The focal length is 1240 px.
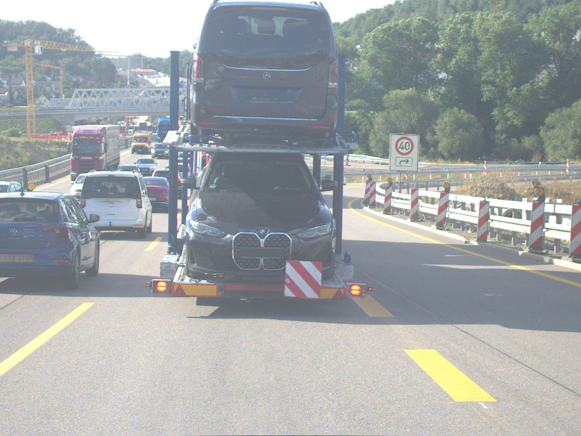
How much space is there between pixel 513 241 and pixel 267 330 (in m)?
21.3

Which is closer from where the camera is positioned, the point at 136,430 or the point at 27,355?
the point at 136,430

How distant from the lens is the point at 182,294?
47.2ft

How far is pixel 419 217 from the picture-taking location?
4620cm

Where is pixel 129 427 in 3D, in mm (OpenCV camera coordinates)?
(-1041, 1345, 8030)

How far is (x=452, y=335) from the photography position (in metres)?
13.2

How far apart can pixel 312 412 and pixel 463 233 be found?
1096 inches

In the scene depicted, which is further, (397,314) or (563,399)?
(397,314)

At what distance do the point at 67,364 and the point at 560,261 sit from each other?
16.5 meters

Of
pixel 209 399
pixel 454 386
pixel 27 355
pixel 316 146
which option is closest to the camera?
pixel 209 399

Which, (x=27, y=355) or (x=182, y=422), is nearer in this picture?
(x=182, y=422)

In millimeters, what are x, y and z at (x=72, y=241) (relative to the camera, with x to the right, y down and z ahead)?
(-3088, 327, 17624)

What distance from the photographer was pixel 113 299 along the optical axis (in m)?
16.9

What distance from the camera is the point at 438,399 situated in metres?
9.24

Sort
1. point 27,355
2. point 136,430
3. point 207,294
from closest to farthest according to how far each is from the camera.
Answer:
point 136,430, point 27,355, point 207,294

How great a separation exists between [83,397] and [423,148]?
45.1 m

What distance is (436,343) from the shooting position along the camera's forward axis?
41.1ft

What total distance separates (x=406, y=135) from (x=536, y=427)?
45669 mm

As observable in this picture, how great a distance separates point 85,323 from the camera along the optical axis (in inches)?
558

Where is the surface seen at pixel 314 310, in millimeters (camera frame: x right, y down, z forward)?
(292, 1115, 15208)

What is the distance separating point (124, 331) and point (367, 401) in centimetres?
479

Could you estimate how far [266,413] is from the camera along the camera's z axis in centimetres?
864

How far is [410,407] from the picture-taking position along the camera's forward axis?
8848 millimetres
